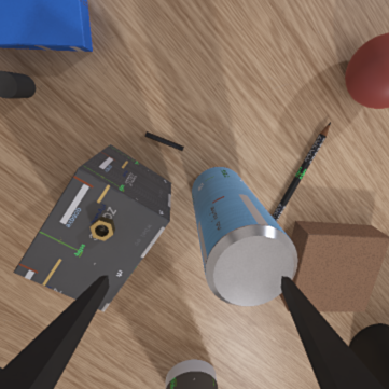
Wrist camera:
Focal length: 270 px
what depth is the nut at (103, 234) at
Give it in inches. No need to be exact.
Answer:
7 in
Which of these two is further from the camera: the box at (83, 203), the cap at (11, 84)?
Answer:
The cap
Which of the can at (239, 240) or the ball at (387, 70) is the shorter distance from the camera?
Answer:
The can
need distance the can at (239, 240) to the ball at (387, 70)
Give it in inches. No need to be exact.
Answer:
7 in
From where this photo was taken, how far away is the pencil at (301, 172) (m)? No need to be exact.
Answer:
0.26 m
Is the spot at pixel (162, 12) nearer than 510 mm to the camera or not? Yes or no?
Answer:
Yes
